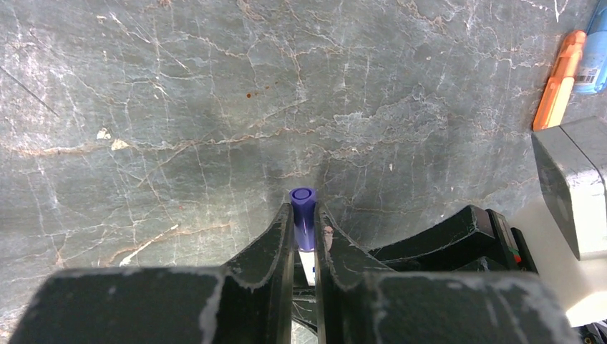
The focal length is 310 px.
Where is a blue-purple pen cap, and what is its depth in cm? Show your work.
Pixel: (302, 193)
Opposite edges: (303, 188), (303, 250)
Apparent span = 250 - 188 = 62 px
Actual span ≈ 3.0 cm
Distance = focal length * actual span / apparent span = 310 * 3.0 / 62 = 15.0 cm
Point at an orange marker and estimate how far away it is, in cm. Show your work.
Pixel: (559, 86)
Opposite edges: (549, 77), (573, 86)
Apparent span = sqrt((573 - 549)^2 + (86 - 77)^2) = 26 px
Actual span ≈ 2.1 cm
Distance = focal length * actual span / apparent span = 310 * 2.1 / 26 = 25.0 cm
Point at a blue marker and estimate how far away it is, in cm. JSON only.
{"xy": [590, 75], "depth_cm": 25.9}
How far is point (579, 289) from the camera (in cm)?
11.3
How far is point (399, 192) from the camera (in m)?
0.226
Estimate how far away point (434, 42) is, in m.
0.198
